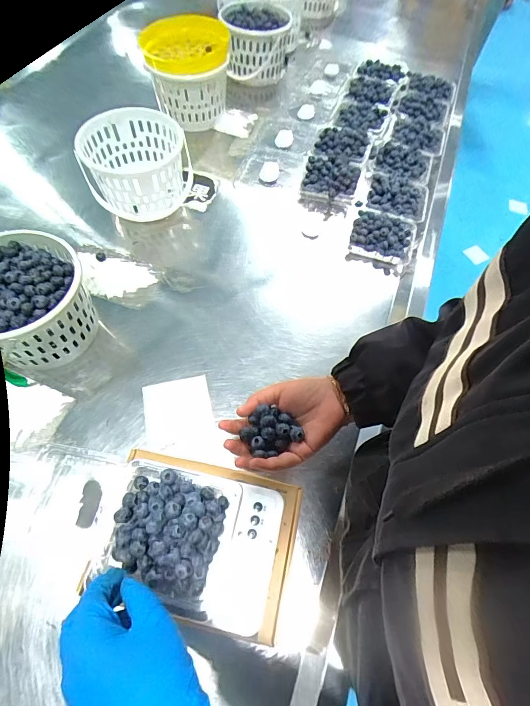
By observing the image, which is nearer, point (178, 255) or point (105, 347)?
point (105, 347)

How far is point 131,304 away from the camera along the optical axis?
2.084 feet

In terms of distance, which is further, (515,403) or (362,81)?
(362,81)

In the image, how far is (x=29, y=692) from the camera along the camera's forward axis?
392 mm

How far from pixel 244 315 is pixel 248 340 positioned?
4.9 cm

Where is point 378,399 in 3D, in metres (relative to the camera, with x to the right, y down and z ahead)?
(0.114, 0.047, 0.371)

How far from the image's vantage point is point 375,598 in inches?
11.13

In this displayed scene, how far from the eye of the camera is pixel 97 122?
716 mm

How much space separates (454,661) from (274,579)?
0.299 meters

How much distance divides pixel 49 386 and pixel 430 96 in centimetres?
106.8

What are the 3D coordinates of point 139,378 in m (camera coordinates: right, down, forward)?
(-0.190, 0.039, 0.558)

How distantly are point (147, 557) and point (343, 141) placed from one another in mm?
829

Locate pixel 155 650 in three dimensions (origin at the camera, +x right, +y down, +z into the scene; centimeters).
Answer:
(-7.1, 19.3, 23.9)

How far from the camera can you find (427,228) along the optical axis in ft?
2.341

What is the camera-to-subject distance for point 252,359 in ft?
1.891

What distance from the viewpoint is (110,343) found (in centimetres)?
59.8

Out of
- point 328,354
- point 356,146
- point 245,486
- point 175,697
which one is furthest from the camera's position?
point 356,146

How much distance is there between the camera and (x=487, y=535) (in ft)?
0.437

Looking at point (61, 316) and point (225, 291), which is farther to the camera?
point (225, 291)

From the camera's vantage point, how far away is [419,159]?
31.47 inches

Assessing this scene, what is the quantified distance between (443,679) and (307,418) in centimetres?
26.2

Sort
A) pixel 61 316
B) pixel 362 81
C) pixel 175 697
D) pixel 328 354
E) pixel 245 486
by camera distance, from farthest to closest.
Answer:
pixel 362 81
pixel 328 354
pixel 61 316
pixel 245 486
pixel 175 697

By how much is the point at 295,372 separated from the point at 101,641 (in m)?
0.397
